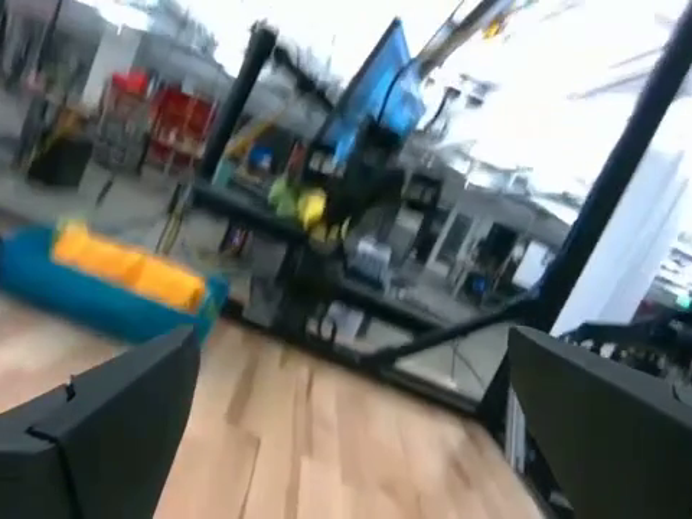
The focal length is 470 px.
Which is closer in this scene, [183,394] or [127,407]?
[127,407]

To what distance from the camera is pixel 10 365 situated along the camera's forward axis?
375 millimetres

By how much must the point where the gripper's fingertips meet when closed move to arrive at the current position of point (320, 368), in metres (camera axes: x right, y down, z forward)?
(-0.040, 0.138, 0.566)

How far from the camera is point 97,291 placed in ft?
1.607

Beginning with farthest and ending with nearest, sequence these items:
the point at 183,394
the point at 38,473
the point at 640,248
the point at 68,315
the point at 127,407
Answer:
the point at 640,248 > the point at 68,315 > the point at 183,394 > the point at 127,407 > the point at 38,473

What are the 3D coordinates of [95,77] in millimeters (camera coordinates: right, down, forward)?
(-1923, -1402, 3445)

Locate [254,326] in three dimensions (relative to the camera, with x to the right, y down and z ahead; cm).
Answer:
(-14.1, 10.3, 70.5)

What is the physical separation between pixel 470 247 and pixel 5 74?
3664 mm

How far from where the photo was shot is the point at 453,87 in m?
3.467

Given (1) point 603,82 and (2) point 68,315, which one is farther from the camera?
(1) point 603,82

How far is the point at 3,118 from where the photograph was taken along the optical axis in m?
3.366

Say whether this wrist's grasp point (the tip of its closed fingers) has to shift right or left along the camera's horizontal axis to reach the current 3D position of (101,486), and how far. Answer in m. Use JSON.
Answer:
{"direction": "left", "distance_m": 0.038}

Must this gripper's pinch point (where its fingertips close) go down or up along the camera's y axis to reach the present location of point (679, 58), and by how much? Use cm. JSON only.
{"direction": "up", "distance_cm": 29.3}

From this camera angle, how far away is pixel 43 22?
330.3 cm

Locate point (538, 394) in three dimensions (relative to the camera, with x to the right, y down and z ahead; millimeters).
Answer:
(39, 27, 97)

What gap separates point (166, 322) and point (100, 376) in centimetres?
46.6

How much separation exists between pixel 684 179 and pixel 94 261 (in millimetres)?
3565

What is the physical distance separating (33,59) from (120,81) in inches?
25.51

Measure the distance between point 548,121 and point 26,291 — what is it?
12.208ft

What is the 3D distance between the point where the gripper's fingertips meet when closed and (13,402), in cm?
35.5

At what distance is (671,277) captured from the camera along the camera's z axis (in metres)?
3.335

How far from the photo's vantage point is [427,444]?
1.959 feet

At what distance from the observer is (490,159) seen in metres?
3.572

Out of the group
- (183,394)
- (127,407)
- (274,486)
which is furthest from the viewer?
(274,486)

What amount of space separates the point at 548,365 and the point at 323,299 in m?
0.673

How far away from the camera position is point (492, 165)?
11.743 ft

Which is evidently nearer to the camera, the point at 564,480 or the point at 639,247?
the point at 564,480
